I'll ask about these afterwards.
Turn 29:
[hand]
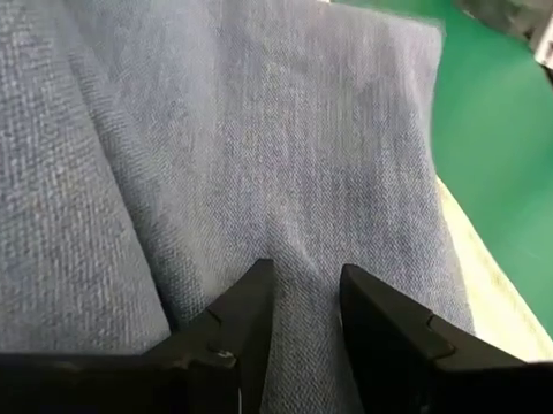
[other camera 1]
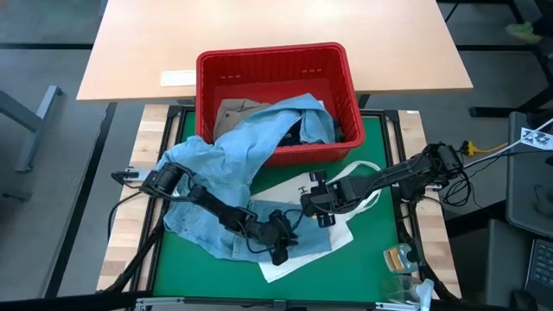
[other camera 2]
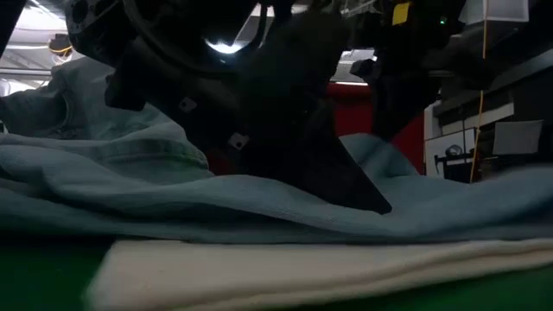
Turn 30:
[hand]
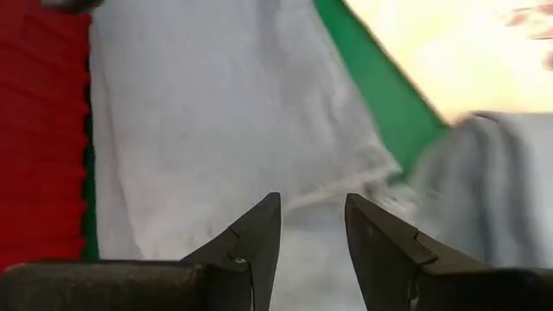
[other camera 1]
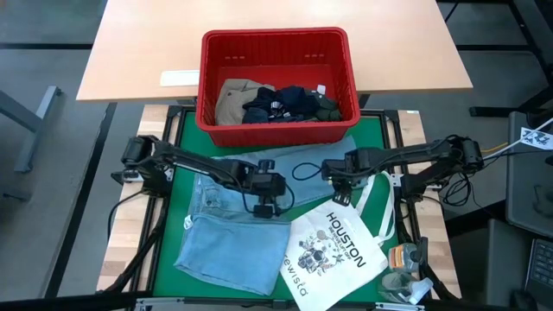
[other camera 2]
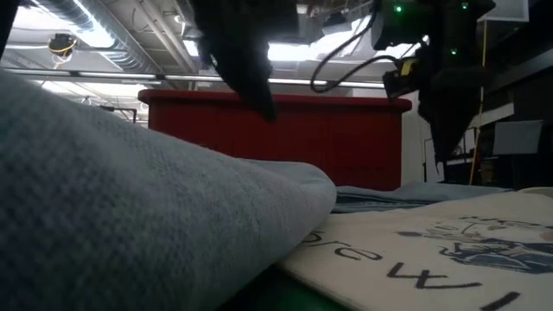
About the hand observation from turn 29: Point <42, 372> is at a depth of 3.5cm.
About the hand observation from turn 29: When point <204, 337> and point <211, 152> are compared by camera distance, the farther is point <211, 152>.
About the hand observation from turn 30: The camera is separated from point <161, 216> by 22.9cm.
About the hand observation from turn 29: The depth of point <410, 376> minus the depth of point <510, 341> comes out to -5.8cm.
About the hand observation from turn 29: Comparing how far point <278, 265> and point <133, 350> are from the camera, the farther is point <278, 265>.
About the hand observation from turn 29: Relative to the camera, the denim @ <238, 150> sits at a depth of 12.4cm.
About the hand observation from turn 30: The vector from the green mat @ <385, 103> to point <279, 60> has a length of 9.4cm.
